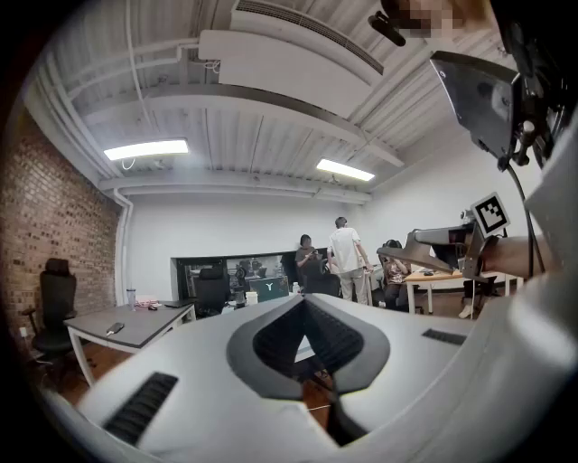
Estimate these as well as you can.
Checking: how far is the spot at (278, 190) from my camera right now?
approximately 2.35m
Distance between the spot at (330, 145) and the spot at (278, 190) please
approximately 1.16m
Next: depth of the spot at (223, 286) minus depth of the spot at (415, 277).
approximately 0.80m
Is the spot at (305, 240) less than 2m from the camera? Write 1 for yes and 0 for no.
0
how much farther is the spot at (285, 212) compared to the spot at (312, 269)
approximately 1.66m
the spot at (330, 145) further than 1.2m from cam
Write 1 for yes and 0 for no.
1
